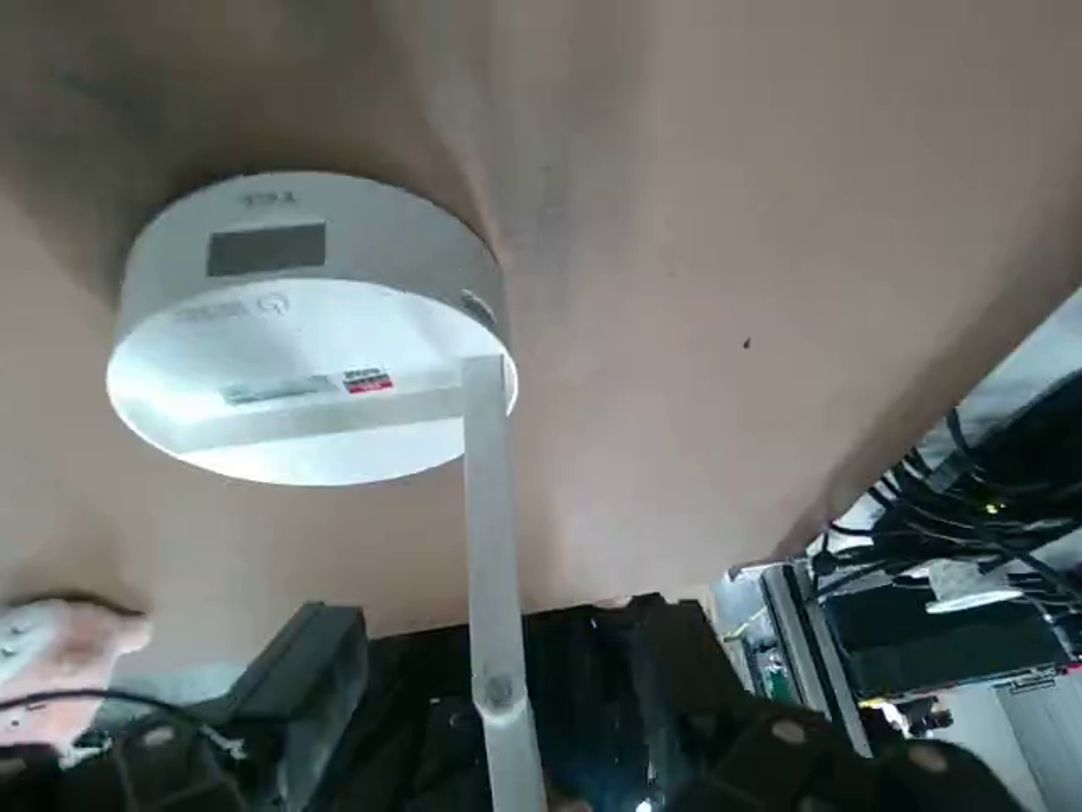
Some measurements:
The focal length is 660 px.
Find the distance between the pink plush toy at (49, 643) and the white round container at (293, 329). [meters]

roughly 0.350 m

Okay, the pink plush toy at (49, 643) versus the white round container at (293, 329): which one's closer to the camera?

the white round container

